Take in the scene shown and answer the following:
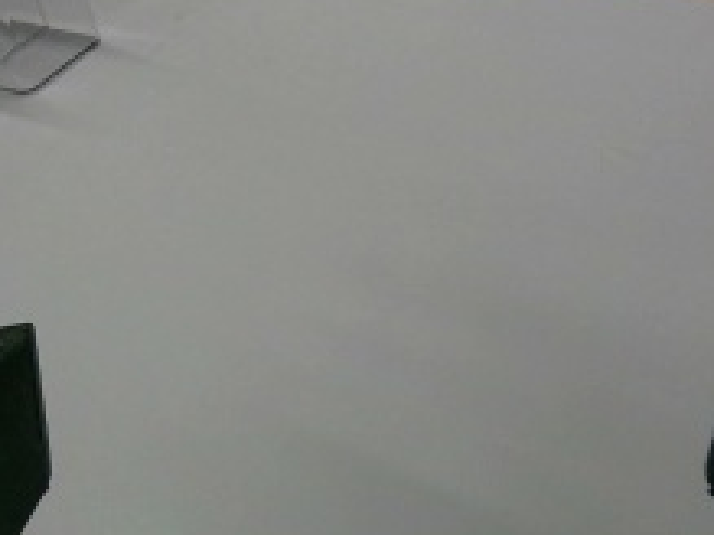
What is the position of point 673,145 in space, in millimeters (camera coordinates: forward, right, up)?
(273, 117, 45)

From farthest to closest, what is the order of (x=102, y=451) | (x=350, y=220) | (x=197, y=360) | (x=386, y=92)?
(x=386, y=92) → (x=350, y=220) → (x=197, y=360) → (x=102, y=451)

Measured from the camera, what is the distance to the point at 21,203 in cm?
28.0

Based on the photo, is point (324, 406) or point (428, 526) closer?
point (428, 526)

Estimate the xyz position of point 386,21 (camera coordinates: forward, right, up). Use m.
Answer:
(0.361, 0.014, 0.122)

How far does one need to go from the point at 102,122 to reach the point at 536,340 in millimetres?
216

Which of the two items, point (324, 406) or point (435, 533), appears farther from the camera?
point (324, 406)

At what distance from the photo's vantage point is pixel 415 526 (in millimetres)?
174

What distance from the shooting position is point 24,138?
314 millimetres

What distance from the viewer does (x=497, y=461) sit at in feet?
0.61

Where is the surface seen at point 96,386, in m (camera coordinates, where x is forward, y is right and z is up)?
(0.212, -0.080, -0.037)

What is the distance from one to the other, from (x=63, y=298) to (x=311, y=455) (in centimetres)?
11.0

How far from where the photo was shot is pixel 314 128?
29.9cm

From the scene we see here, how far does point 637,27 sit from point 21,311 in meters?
0.29

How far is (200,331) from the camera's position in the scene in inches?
8.85

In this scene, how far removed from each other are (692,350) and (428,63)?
7.10 inches

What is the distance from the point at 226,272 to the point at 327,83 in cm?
12.2

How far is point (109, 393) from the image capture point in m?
0.21

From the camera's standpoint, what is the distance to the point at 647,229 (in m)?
0.24

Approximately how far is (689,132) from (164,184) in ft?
0.67

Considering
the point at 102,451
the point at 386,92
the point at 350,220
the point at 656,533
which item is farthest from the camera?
the point at 386,92

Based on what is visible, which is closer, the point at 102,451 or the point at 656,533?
the point at 656,533

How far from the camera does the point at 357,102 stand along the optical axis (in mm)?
311
